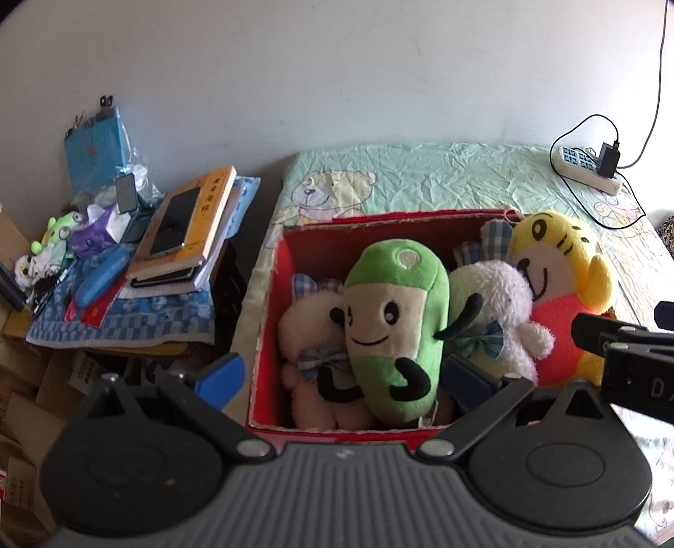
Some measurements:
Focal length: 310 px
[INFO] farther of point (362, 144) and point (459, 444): point (362, 144)
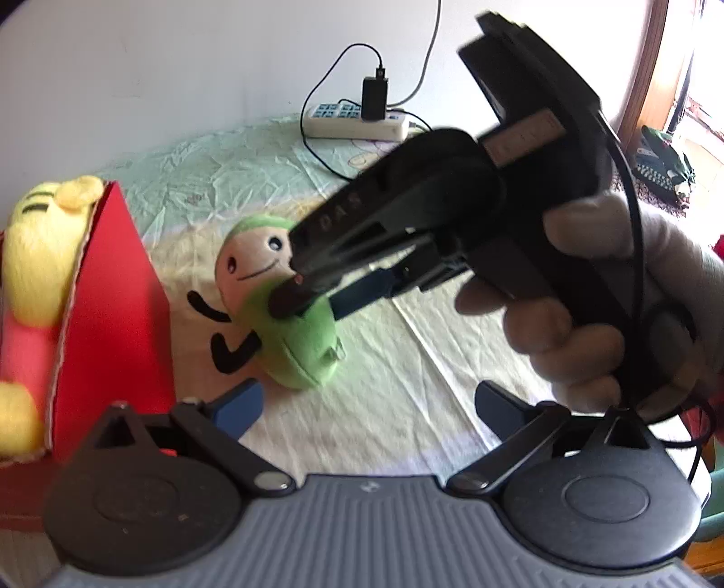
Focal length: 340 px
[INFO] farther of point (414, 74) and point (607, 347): point (414, 74)
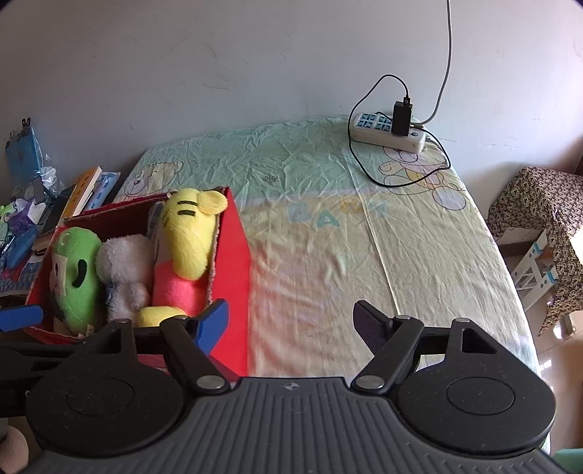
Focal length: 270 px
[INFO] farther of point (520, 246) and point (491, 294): point (520, 246)
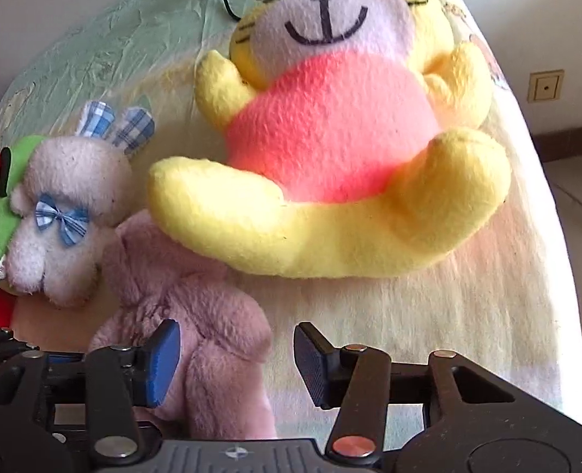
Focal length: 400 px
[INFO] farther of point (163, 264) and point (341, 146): point (163, 264)
